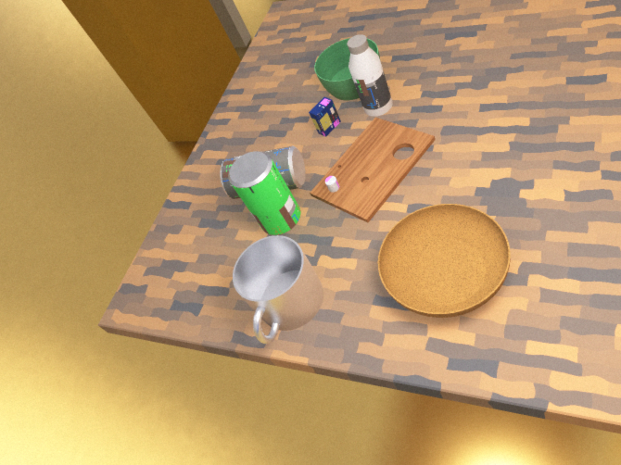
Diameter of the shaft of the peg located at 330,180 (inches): 0.7 inches
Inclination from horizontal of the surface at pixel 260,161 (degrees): 0°
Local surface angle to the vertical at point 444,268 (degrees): 90°
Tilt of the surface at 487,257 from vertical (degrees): 61°
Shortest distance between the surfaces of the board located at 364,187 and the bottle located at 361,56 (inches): 0.4 inches
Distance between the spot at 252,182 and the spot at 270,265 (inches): 4.6 inches
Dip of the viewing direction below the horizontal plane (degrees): 49°
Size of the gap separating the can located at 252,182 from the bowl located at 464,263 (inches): 6.3 inches
